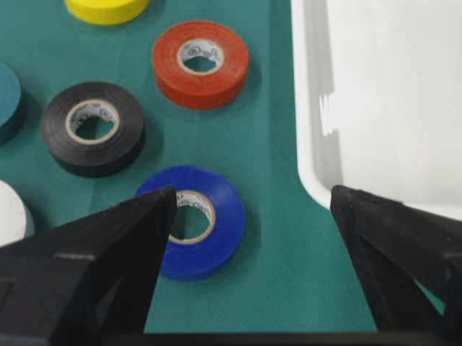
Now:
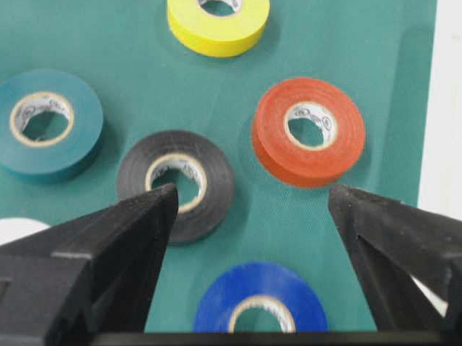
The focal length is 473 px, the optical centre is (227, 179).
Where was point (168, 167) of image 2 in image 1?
[86, 115]
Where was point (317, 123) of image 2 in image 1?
[210, 57]
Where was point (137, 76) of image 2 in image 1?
[47, 52]
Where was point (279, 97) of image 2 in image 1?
[169, 39]
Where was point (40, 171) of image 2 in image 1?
out of view
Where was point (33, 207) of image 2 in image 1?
out of view
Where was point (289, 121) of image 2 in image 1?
[185, 59]
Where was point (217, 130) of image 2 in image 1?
[124, 80]
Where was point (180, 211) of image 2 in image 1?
[100, 142]
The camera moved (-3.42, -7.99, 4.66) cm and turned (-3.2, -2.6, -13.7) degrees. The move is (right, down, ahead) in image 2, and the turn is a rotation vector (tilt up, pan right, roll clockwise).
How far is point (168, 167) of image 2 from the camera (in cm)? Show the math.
In image 1: (86, 115)
Lens distortion: small
With the camera's turn undone = (86, 115) rotated by (3.2, 2.6, 13.7) degrees = (130, 60)
Shift in y = 60 - 167 = -107 px
Pixels from centre = 60 - 179 = -119 px
Depth = (focal length × move down - pixels from centre × move ahead) / shift = (473 × (-7.99) - (-119) × 4.66) / (-107) = (-3779.27 - (-554.54)) / (-107) = -3224.73 / (-107) = 30.1 cm
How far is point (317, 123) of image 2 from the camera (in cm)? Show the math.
In image 1: (210, 57)
Lens distortion: small
With the camera's turn undone = (210, 57) rotated by (3.2, 2.6, 13.7) degrees = (264, 31)
Shift in y = 31 - 123 = -92 px
Pixels from centre = 31 - 179 = -148 px
Depth = (focal length × move down - pixels from centre × move ahead) / shift = (473 × (-7.99) - (-148) × 4.66) / (-92) = (-3779.27 - (-689.68)) / (-92) = -3089.59 / (-92) = 33.6 cm
